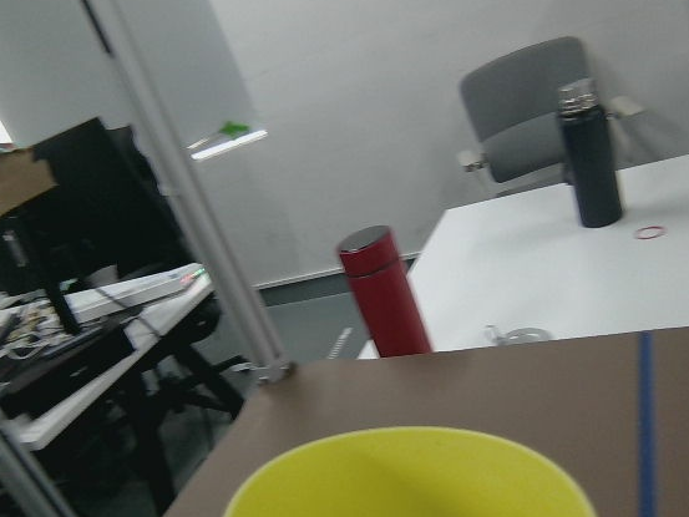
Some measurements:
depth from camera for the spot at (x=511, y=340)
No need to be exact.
71 centimeters
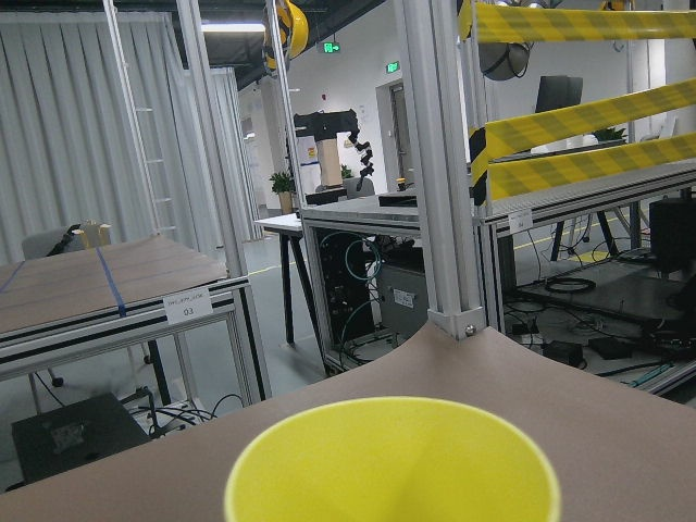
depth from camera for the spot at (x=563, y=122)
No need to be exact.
138 centimeters
